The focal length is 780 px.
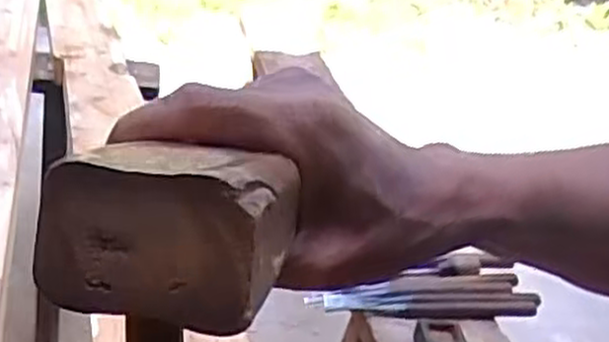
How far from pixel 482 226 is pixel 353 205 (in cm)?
7.2

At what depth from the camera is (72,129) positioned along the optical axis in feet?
3.249

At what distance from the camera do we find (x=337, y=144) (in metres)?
0.300

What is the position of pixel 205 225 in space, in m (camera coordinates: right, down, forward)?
(-0.027, 0.015, 0.208)

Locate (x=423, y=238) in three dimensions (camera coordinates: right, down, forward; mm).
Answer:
(47, 27, 327)

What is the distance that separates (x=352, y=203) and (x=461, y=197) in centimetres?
5.6

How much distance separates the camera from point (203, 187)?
0.208 m

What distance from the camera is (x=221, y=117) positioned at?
27.6 centimetres

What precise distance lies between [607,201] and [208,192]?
0.262m

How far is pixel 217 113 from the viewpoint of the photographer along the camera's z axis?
0.275m

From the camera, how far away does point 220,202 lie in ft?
0.680

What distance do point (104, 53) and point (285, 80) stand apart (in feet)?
3.553

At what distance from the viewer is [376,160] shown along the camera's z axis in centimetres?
31.1

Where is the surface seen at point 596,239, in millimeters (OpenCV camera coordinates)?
(144, 34, 412)

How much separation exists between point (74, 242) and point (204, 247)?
0.038 meters

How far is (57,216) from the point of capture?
0.212 m

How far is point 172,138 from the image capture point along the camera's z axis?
276 millimetres
